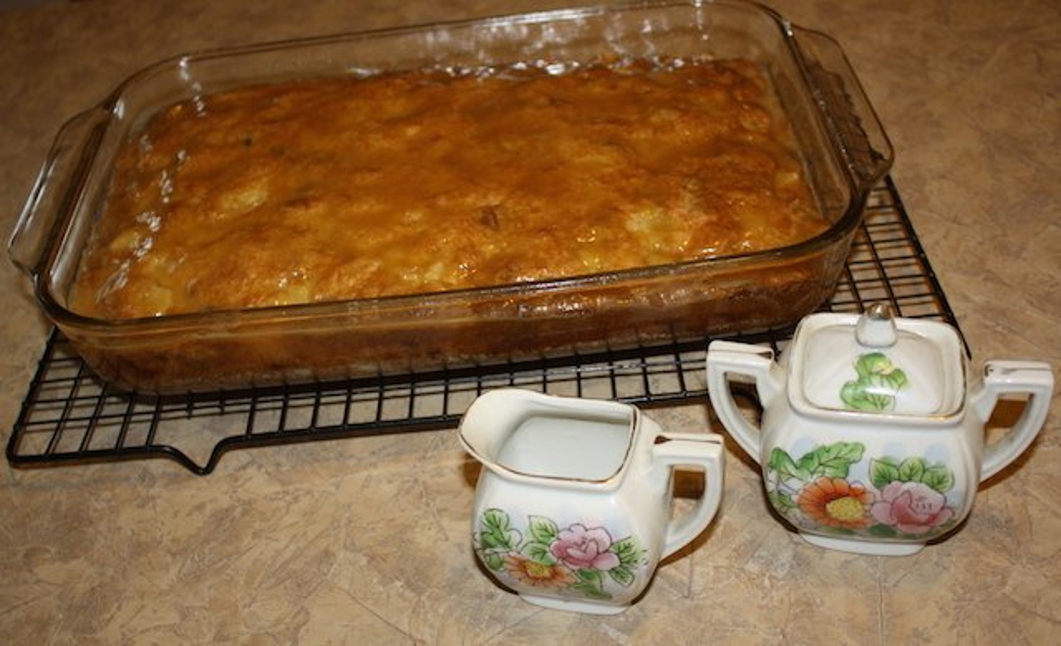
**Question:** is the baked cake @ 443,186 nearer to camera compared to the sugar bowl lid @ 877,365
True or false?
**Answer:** false

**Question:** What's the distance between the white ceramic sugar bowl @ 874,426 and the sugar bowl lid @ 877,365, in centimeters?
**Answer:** 2.4

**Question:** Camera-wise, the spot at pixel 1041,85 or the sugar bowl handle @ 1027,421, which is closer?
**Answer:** sugar bowl handle @ 1027,421

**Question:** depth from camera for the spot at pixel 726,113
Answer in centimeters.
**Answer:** 75.5

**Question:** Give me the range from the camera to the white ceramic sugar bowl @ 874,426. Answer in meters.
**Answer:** 0.551

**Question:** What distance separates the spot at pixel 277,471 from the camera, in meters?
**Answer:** 0.685

